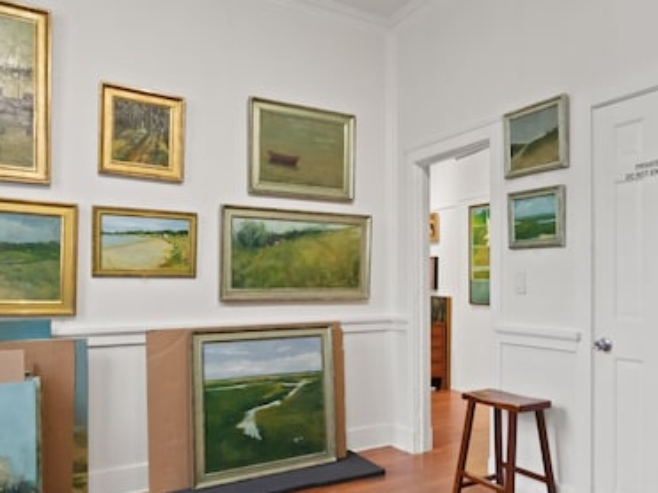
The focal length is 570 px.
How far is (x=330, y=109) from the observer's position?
4442 millimetres

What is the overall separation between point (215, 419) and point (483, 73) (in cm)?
278

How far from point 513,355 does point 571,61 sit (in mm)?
1673

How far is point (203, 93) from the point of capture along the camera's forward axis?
4.04m

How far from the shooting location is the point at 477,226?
6.33 m

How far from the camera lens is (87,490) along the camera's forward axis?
3452 millimetres

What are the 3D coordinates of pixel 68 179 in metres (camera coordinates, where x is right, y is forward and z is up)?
(-1.48, 3.66, 0.37)

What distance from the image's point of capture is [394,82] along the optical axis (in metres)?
4.64

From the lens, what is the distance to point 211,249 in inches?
157

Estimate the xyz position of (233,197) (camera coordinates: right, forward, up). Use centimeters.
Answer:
(-62, 409, 32)

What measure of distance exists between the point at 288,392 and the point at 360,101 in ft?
7.45

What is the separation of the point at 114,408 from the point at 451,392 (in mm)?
3975

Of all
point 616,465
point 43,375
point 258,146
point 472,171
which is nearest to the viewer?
point 616,465

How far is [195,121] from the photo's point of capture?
4.01m

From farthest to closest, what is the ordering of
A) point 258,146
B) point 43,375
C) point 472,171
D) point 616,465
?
point 472,171
point 258,146
point 43,375
point 616,465

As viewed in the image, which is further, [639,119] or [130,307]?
[130,307]

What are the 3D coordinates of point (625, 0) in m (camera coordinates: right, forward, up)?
(1.44, 2.70, 1.20)

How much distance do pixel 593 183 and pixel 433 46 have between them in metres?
1.84

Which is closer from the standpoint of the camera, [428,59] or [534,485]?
[534,485]

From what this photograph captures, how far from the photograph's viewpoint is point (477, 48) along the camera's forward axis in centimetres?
370

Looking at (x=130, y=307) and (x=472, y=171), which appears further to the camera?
(x=472, y=171)

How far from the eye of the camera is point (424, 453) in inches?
163

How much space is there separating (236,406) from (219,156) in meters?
1.67
